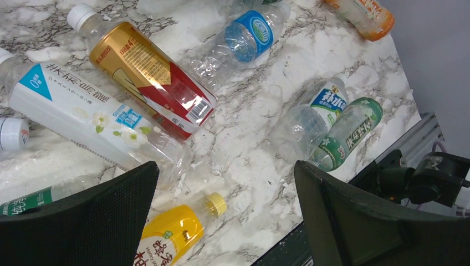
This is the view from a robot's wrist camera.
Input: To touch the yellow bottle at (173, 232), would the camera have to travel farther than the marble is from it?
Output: No
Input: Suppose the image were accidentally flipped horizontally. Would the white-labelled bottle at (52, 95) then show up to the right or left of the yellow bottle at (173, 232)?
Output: Right
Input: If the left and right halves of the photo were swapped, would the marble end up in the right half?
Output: No
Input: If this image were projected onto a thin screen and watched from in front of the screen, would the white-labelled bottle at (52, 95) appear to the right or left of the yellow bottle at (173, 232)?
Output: Left
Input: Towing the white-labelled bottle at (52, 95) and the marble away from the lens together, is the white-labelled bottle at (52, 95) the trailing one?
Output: Yes
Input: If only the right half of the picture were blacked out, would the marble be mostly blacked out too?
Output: Yes
